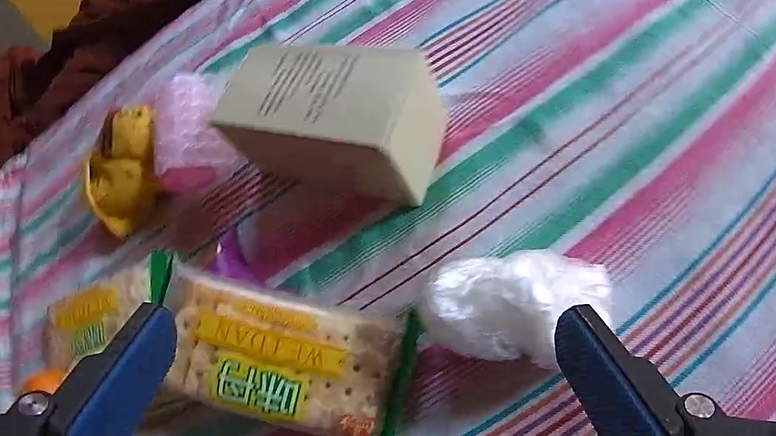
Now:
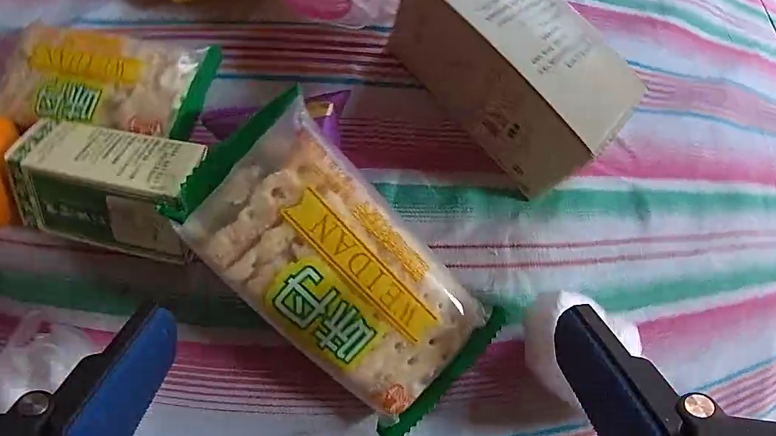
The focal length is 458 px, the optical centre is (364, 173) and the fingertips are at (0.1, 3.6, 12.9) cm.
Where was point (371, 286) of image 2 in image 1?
[276, 352]
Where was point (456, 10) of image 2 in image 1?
[244, 127]
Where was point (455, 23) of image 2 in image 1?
[251, 134]
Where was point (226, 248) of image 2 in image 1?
[176, 375]
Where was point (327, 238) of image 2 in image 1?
[228, 335]
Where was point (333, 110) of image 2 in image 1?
[223, 247]
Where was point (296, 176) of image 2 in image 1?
[194, 307]
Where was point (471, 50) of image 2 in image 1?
[275, 143]
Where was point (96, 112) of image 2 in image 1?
[105, 336]
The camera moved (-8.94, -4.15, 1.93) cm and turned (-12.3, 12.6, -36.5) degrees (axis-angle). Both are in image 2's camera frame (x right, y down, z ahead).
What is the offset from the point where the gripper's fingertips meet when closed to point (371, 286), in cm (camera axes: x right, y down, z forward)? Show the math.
Match in image 1: (276, 352)
Lens distortion: small
Corrected for the turn = (276, 352) rotated by (12.3, -12.6, 36.5) degrees = (112, 141)
Disparity in x = 112 - 371 = -259 px
Pixels from centre = 112 - 364 = -252 px
Depth = (focal length * move right - pixels from centre * move ahead) / disparity = (458 * (-8.94) - (-252) * 1.93) / (-259) = (-4094.52 - (-486.36)) / (-259) = -3608.16 / (-259) = 13.9 cm
Right of the camera = (x - centre x) * depth / focal length = (371 - 364) * 13.9 / 458 = 0.2 cm
Down from the camera = (y - centre y) * depth / focal length = (286 - 173) * 13.9 / 458 = 3.4 cm
Offset = (right, down, depth) - fingertips = (0.2, 3.4, 13.9) - (0.1, 3.6, 12.9) = (0.1, -0.2, 1.0) cm
Would the fingertips close on that exact spot? maybe
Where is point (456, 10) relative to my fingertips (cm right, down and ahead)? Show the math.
Match in image 1: (244, 127)
Lens distortion: small
Corrected for the turn = (244, 127) rotated by (12.3, -12.6, 36.5) degrees = (217, -85)
Disparity in x = 217 - 456 = -239 px
Pixels from centre = 217 - 364 = -147 px
Depth = (focal length * move right - pixels from centre * move ahead) / disparity = (458 * (-8.94) - (-147) * 1.93) / (-239) = (-4094.52 - (-283.71)) / (-239) = -3810.81 / (-239) = 15.9 cm
Right of the camera: about 3.4 cm
Down from the camera: about -6.0 cm
Offset = (right, down, depth) - fingertips = (3.4, -6.0, 15.9) - (0.1, 3.6, 12.9) = (3.3, -9.6, 3.0) cm
Would the fingertips close on that exact spot? no
